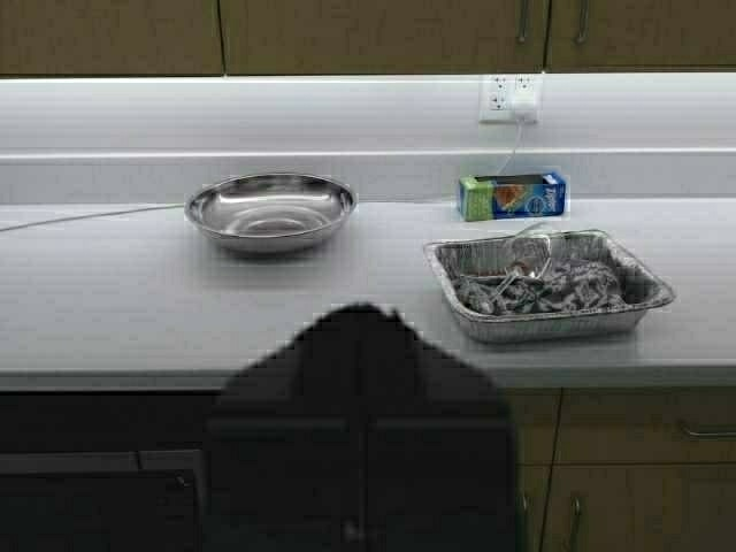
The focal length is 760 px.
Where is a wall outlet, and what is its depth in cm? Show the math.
Pixel: (510, 97)
Opposite edges: (480, 98), (539, 98)
Size in the image = 539 − 480 = 59 px
Actual size ≈ 10.3 cm
Depth = focal length × actual size ÷ size in the image = 760 × 10.3 ÷ 59 = 132.7 cm
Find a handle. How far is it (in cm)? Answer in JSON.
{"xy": [581, 37], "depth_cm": 95.7}
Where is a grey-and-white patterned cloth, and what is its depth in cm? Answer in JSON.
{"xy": [576, 284], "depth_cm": 99.0}
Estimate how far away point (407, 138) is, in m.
1.339
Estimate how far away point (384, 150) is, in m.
1.347
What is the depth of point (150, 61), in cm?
96.8
